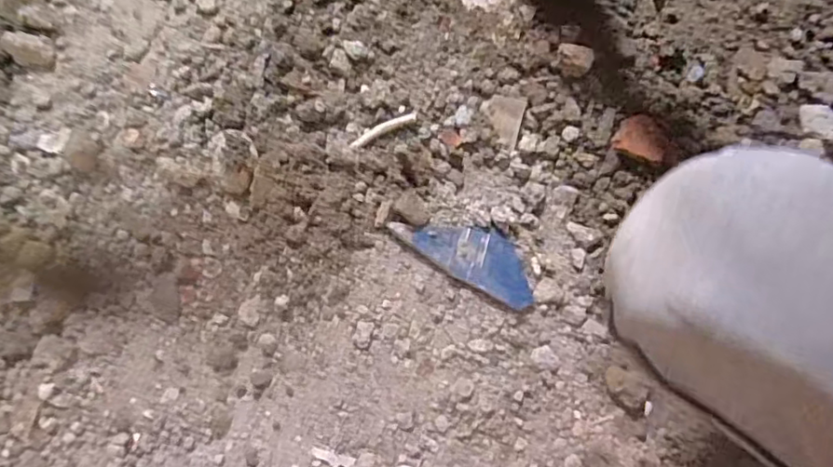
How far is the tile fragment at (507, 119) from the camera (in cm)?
58.9
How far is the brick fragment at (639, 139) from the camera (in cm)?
58.3
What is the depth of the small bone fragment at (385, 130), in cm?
58.1
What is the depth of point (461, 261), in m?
0.532
